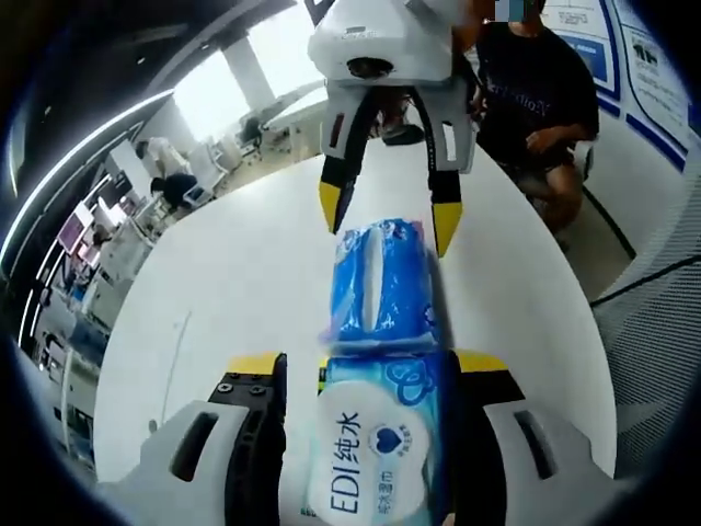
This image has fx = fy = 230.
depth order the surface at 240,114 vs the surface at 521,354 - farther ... the surface at 240,114
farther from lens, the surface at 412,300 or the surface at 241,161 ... the surface at 241,161
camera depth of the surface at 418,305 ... 0.16 metres
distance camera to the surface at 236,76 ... 3.06 metres
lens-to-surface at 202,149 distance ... 2.34 metres
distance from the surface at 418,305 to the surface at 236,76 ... 5.21 metres
